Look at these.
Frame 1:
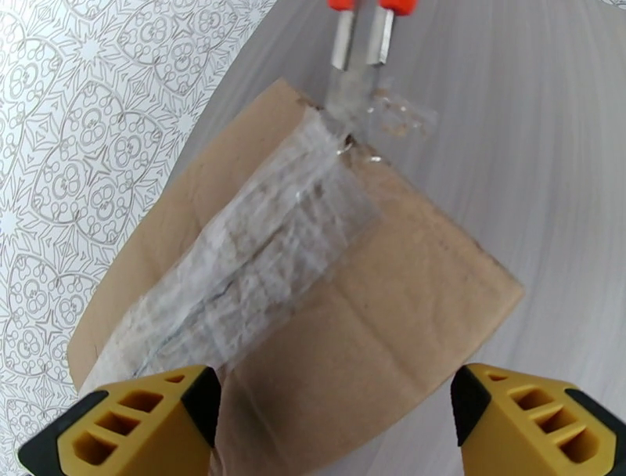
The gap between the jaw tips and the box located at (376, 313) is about 2.6 cm.
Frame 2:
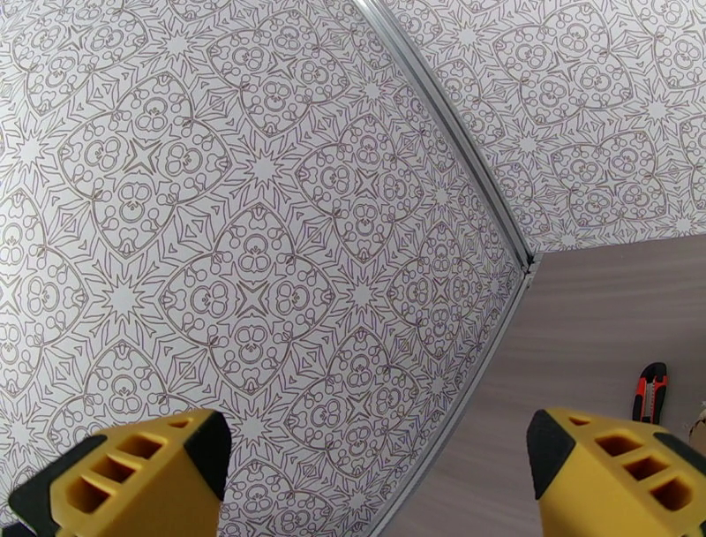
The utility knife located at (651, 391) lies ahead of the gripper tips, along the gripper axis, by 14.3 cm.
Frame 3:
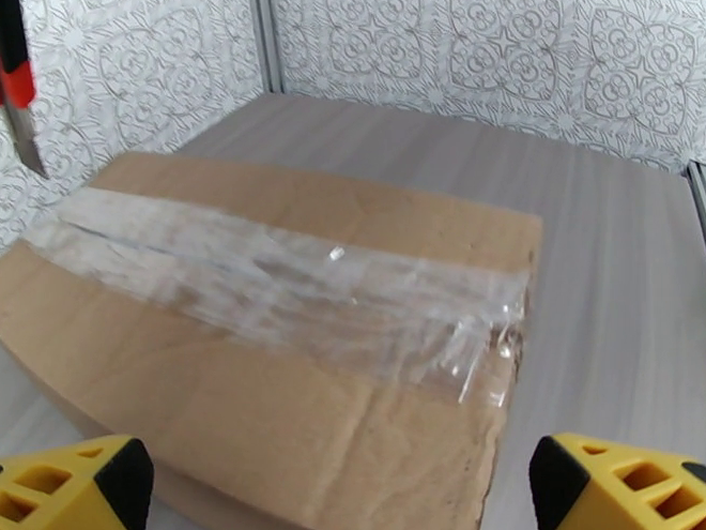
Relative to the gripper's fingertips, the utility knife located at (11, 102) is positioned 13.0 cm left, 7.5 cm up and 9.2 cm forward.
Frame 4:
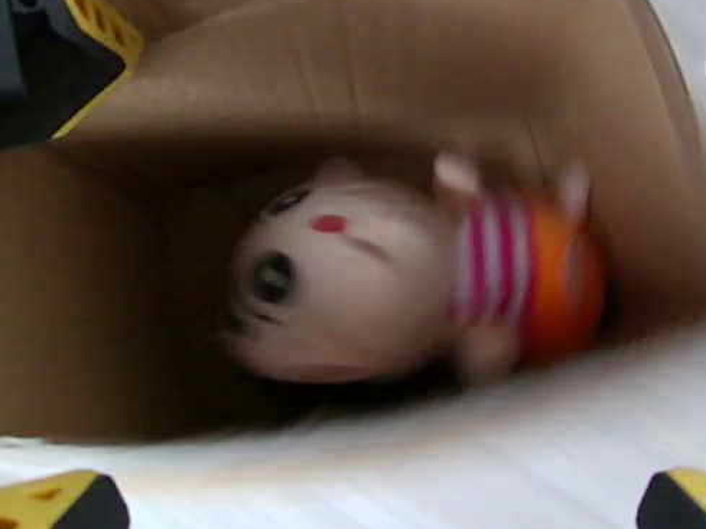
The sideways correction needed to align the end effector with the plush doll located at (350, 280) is 1.6 cm left.
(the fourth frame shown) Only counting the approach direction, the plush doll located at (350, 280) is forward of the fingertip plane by 14.0 cm.
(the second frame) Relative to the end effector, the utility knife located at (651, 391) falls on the right.
